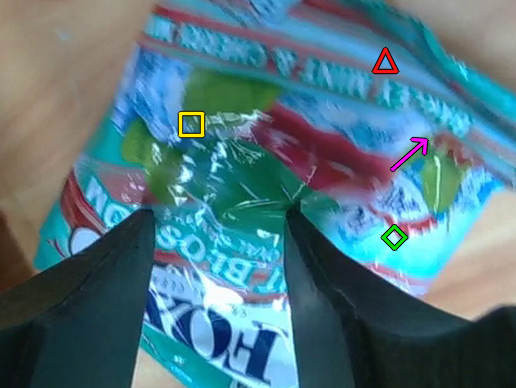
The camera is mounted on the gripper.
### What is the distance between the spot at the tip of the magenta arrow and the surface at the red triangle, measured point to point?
Approx. 24 millimetres

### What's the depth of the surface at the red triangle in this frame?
Approx. 123 millimetres

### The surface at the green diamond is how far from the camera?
Approx. 142 millimetres

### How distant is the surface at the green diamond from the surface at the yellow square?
Approx. 65 millimetres

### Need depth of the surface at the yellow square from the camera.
Approx. 130 millimetres

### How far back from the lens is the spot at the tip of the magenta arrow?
Approx. 131 millimetres

